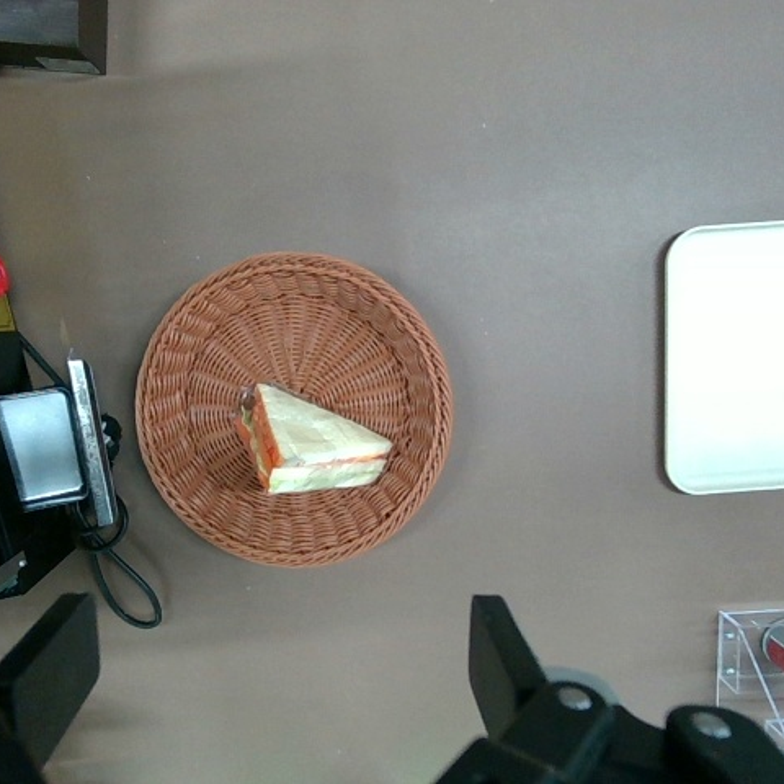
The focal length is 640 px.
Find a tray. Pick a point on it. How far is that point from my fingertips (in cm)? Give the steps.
Where the fingertips would meet: at (289, 603), depth ≈ 16.3 cm
Tray: at (765, 361), depth ≈ 62.3 cm
Ahead = object depth - fingertip depth = 62.3 - 16.3 = 46.0 cm
Right of the fingertips ≈ 43.7 cm
Down from the fingertips ≈ -9.1 cm
Distance = √(ahead² + right² + down²) = √(46.0² + 43.7² + (-9.1)²) = 64.1 cm
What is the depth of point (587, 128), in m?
0.596
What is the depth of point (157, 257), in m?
0.618
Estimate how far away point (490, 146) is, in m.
0.599
